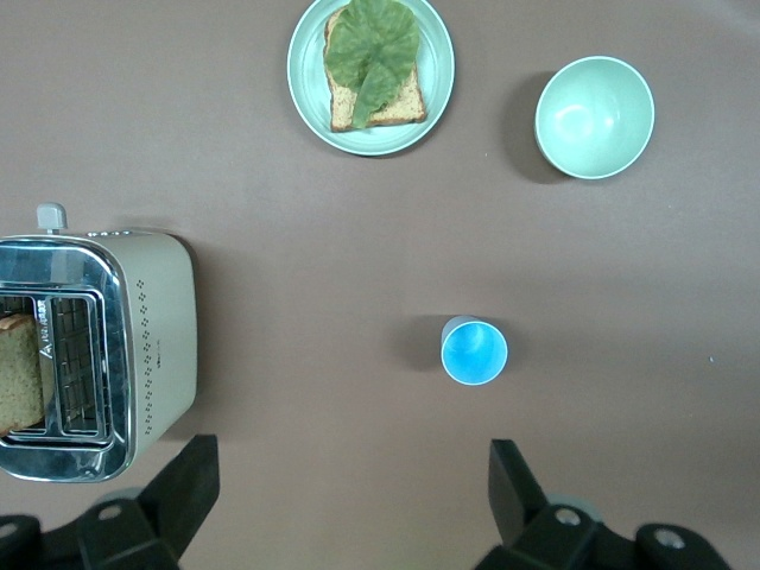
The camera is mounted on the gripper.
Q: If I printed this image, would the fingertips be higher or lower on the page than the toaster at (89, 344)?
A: The fingertips are lower in the image.
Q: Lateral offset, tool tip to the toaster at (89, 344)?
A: Looks like 28.8 centimeters to the left.
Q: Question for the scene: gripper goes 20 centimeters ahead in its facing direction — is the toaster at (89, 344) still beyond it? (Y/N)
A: Y.
